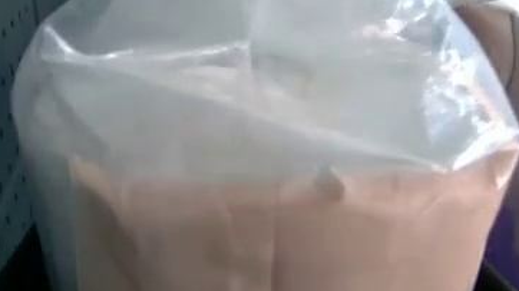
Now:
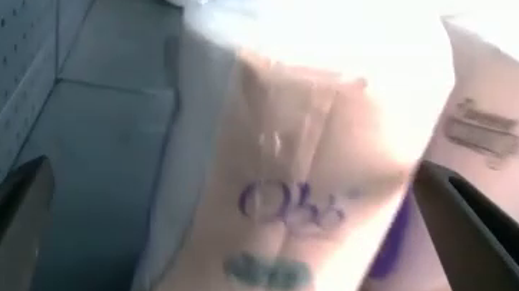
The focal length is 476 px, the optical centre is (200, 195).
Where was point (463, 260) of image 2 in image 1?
on the gripper
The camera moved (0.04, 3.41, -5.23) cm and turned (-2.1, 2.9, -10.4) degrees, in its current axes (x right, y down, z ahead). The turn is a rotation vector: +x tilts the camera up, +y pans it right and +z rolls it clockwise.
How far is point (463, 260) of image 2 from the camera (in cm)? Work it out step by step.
Match in image 1: it moves with the camera, so can't triangulate
Depth ~ 10.4 cm
